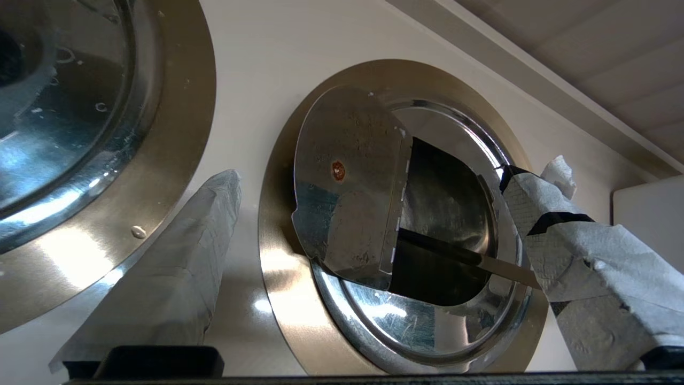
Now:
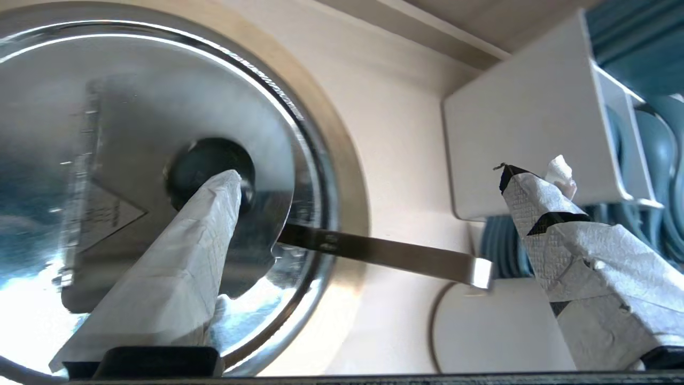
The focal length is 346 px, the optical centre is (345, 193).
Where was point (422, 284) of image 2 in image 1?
hidden
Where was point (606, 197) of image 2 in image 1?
out of view
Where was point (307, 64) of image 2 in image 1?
[522, 144]
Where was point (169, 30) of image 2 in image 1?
[453, 109]
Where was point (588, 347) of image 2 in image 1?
on the gripper
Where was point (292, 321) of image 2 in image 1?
[497, 342]
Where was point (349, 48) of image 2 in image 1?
[549, 136]
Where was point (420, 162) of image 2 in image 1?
hidden
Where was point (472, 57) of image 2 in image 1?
[640, 157]
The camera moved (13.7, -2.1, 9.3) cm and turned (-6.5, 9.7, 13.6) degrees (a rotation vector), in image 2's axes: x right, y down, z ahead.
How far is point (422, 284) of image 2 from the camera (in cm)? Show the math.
In image 1: hidden, so can't triangulate
Depth by eye ≈ 32.4 cm
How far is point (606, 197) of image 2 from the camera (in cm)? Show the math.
In image 1: out of view, so can't triangulate
Depth by eye ≈ 23.8 cm
